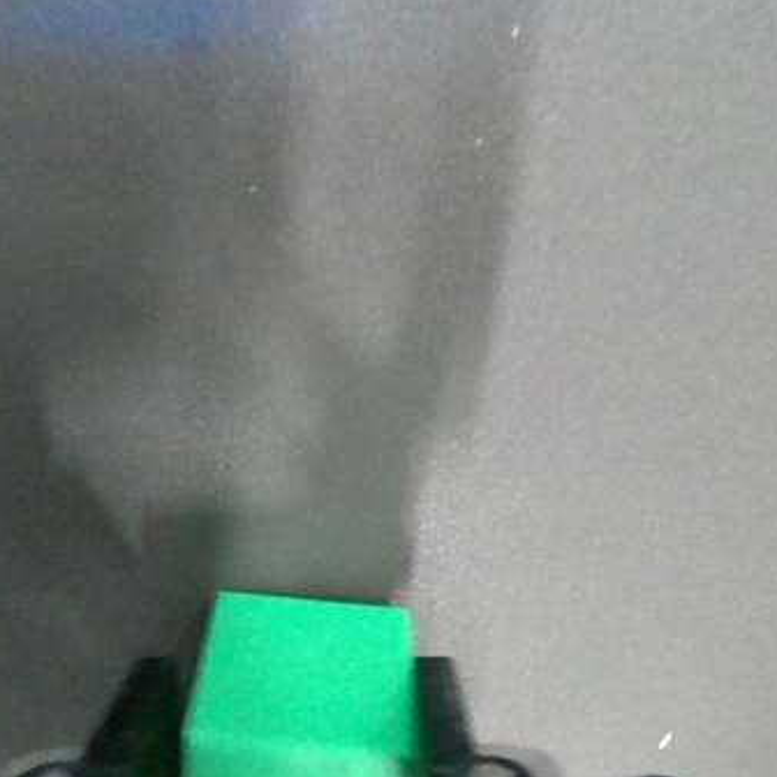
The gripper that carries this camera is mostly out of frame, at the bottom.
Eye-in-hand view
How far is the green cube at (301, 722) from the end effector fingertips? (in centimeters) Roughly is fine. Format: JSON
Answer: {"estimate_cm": 3}
